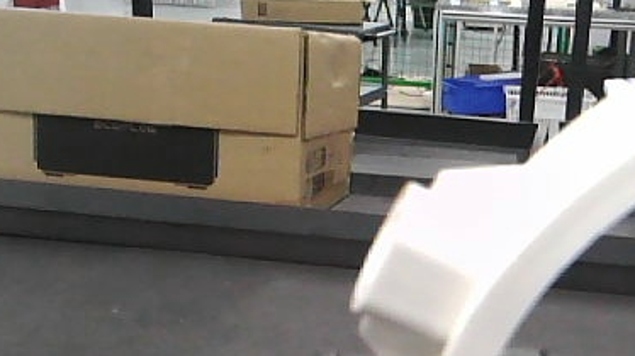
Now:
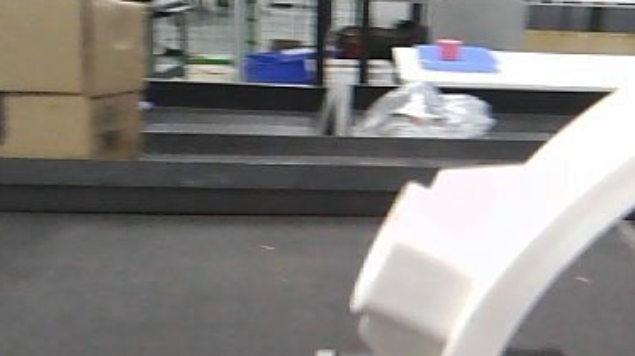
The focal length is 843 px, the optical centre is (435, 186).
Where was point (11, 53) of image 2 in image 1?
[230, 91]
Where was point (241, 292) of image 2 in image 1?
out of view
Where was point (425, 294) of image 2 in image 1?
moved
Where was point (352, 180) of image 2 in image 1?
hidden
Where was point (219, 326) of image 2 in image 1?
out of view
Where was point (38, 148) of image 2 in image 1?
[249, 189]
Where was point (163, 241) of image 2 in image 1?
hidden
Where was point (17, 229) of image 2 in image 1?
[224, 273]
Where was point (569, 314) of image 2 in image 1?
out of view
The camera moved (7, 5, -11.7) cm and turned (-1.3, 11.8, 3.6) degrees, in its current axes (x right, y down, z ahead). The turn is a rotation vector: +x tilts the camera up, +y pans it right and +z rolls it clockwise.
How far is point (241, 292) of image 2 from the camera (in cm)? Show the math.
Match in image 1: out of view, so can't triangulate
Depth by eye ≈ 92.6 cm
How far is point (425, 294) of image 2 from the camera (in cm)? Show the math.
Match in image 1: it moved, so can't triangulate
Depth by eye ≈ 8.3 cm
